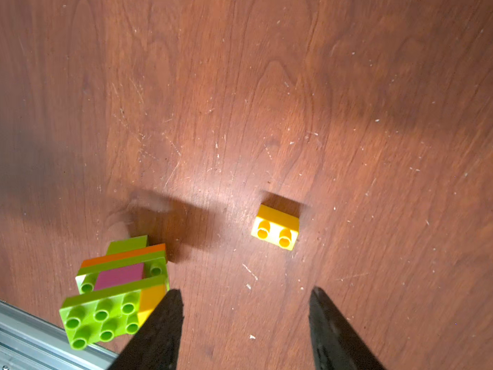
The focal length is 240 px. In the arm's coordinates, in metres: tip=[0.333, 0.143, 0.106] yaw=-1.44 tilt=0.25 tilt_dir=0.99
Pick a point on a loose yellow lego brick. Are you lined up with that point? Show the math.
Loose yellow lego brick: at (275, 232)
Going straight down, the gripper lands at: (273, 199)
Offset right in the image ≈ 0.004 m
Offset up in the image ≈ -0.014 m
Image right, in the arm's axes = (cos(yaw), sin(yaw)) = (cos(-1.44), sin(-1.44)) = (0.130, -0.991)
Image up, in the arm's axes = (-sin(yaw), cos(yaw)) = (0.991, 0.130)
Move = offset right × image right + offset up × image up = 0.004 × (0.130, -0.991) + (-0.014) × (0.991, 0.130) = (-0.013, -0.006) m
Target = tip + move = (0.333, 0.143) + (-0.013, -0.006) = (0.320, 0.137) m
Distance to move = √((-0.013)² + (-0.006)²) = 0.014 m
Lined up (within 0.02 m)? 0.014 < 0.02, so yes
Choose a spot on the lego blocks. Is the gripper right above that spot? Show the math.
Lego blocks: at (113, 290)
Going straight down, the gripper lands at: (273, 199)
Offset right in the image ≈ -0.103 m
Offset up in the image ≈ -0.048 m
Image right, in the arm's axes = (cos(yaw), sin(yaw)) = (cos(-1.44), sin(-1.44)) = (0.130, -0.991)
Image up, in the arm's axes = (-sin(yaw), cos(yaw)) = (0.991, 0.130)
Move = offset right × image right + offset up × image up = -0.103 × (0.130, -0.991) + (-0.048) × (0.991, 0.130) = (-0.061, 0.096) m
Target = tip + move = (0.333, 0.143) + (-0.061, 0.096) = (0.272, 0.239) m
Distance to move = √((-0.061)² + 0.096²) = 0.114 m
Lined up (within 0.02 m)? 0.114 ≥ 0.02, so no
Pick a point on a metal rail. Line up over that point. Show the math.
Metal rail: at (29, 345)
Going straight down, the gripper lands at: (273, 199)
Offset right in the image ≈ -0.333 m
Offset up in the image ≈ -0.245 m
Image right, in the arm's axes = (cos(yaw), sin(yaw)) = (cos(-1.44), sin(-1.44)) = (0.130, -0.991)
Image up, in the arm's axes = (-sin(yaw), cos(yaw)) = (0.991, 0.130)
Move = offset right × image right + offset up × image up = -0.333 × (0.130, -0.991) + (-0.245) × (0.991, 0.130) = (-0.286, 0.298) m
Target = tip + move = (0.333, 0.143) + (-0.286, 0.298) = (0.047, 0.441) m
Distance to move = √((-0.286)² + 0.298²) = 0.413 m
Lined up to begin with (within 0.02 m)? 0.413 ≥ 0.02, so no
